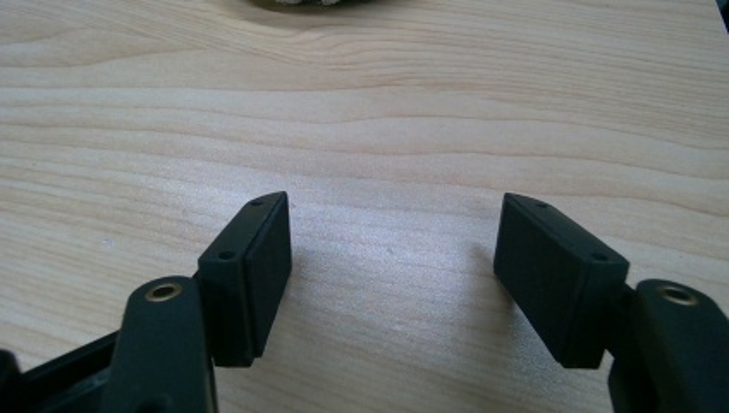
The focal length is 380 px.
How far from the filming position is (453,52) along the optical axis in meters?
0.153

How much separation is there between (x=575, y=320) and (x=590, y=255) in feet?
0.040

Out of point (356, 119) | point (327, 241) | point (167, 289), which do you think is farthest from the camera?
point (356, 119)

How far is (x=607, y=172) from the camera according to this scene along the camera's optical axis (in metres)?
0.127

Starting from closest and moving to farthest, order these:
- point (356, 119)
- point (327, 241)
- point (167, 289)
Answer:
point (167, 289) < point (327, 241) < point (356, 119)

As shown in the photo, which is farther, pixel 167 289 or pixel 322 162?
pixel 322 162

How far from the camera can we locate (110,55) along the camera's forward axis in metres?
0.150

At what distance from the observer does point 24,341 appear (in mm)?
99

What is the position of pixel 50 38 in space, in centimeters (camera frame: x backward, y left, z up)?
(-15.4, 13.0, 7.0)

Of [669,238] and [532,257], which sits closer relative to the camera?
[532,257]

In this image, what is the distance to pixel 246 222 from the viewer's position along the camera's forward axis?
0.255 ft

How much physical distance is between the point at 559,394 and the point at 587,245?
1.93 inches

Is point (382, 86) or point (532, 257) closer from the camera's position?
point (532, 257)

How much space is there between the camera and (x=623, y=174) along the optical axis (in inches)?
4.99

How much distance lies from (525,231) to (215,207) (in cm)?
9.0

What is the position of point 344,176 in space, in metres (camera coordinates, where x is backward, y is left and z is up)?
(-0.124, 0.006, 0.010)

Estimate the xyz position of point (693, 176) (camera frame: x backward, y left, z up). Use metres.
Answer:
(-0.127, -0.113, 0.010)

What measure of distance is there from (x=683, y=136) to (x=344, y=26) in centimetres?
13.7

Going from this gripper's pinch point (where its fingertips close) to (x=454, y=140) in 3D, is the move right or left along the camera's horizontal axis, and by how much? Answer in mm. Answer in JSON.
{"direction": "right", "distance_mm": 23}

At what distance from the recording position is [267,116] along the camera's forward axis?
13.5 centimetres

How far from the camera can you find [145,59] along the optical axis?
14.9cm

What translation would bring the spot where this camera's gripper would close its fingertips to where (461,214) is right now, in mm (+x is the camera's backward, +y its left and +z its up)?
(-6, -22, 4)

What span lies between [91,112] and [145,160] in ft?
0.108

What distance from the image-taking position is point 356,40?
0.155 metres

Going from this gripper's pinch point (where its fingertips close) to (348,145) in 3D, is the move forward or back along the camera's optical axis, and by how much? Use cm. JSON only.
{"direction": "forward", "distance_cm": 1.8}

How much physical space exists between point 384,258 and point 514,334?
1.63 inches

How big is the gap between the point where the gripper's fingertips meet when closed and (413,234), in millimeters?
7
